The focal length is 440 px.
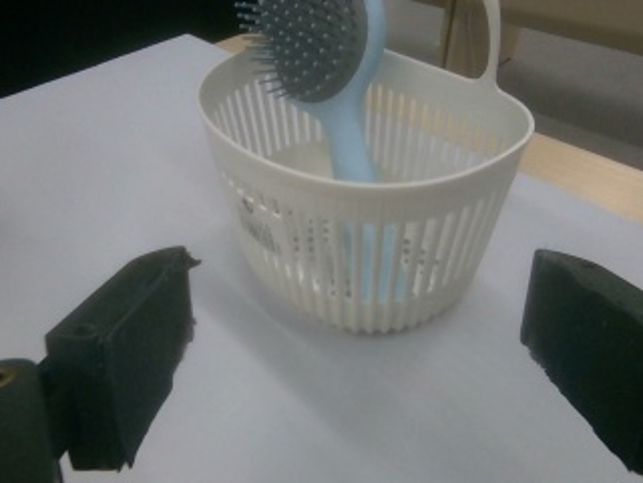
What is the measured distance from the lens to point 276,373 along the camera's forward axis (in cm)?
21.5

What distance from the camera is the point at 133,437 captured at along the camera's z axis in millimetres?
69

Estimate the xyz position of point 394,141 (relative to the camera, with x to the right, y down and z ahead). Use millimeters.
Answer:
(45, -60, 266)

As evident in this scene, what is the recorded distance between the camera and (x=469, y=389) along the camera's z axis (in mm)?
205

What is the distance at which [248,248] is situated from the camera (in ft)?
0.755

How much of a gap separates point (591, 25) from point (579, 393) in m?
1.673

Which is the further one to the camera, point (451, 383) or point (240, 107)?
point (240, 107)

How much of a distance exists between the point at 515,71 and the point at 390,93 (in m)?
2.038

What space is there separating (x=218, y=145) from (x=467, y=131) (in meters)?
0.126

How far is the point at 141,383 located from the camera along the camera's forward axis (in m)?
0.072

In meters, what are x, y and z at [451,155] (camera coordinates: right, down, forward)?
(0.071, -0.047, 0.240)

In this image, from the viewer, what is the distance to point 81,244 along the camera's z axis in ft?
0.944

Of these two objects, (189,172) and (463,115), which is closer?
(463,115)

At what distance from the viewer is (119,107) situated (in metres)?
0.423

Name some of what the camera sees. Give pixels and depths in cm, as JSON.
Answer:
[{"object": "basket", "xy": [394, 272], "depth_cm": 19.1}, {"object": "brush", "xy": [318, 51], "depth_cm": 21.5}]

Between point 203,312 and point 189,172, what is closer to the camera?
point 203,312

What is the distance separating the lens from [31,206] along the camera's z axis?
31.8 cm

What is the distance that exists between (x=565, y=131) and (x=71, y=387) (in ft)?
6.139
